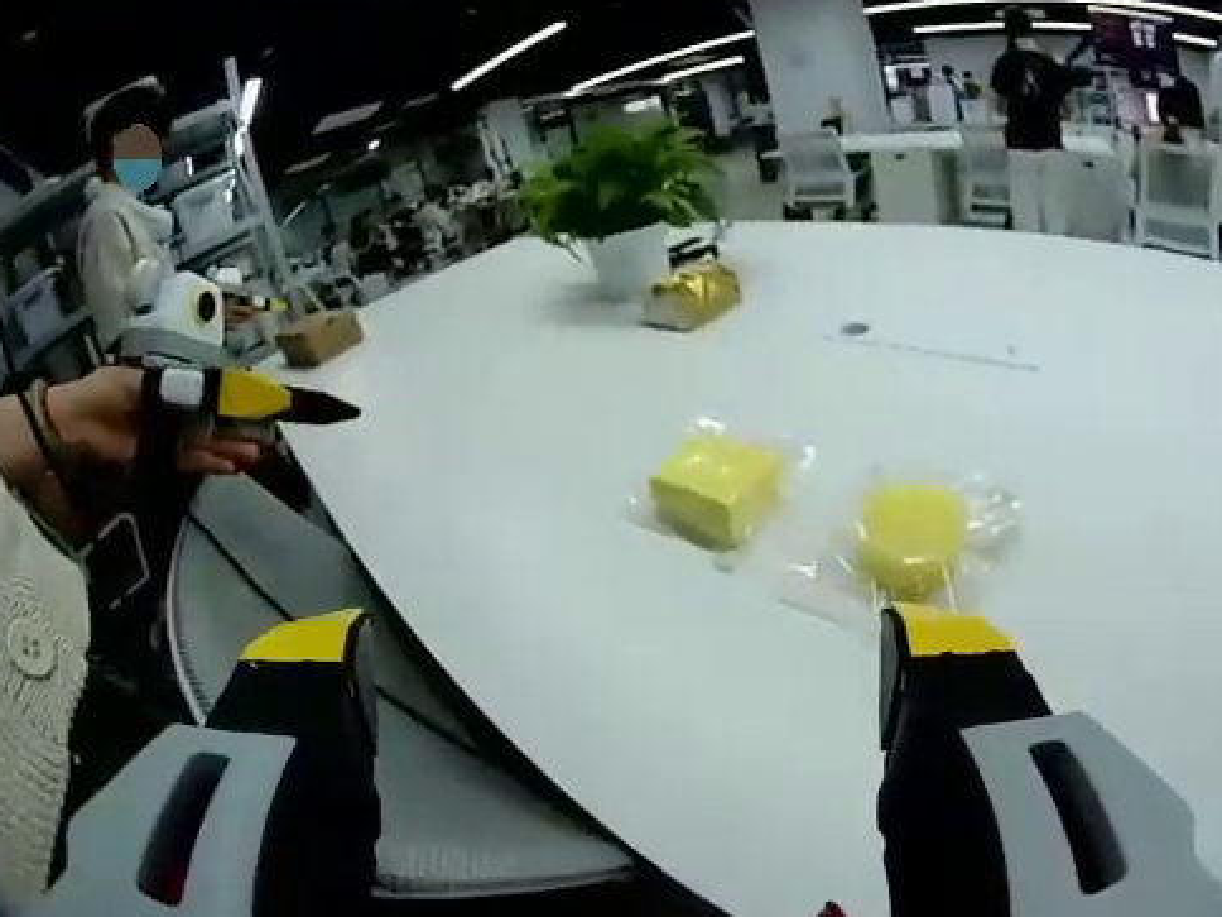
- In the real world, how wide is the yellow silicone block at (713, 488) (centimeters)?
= 9.3
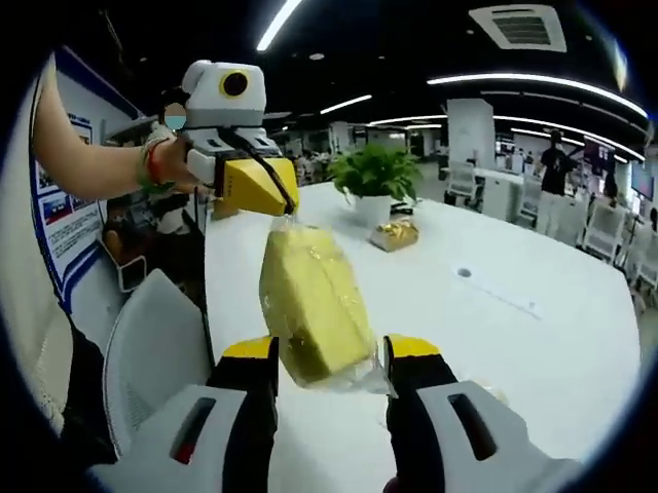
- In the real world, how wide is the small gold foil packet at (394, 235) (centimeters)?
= 9.2
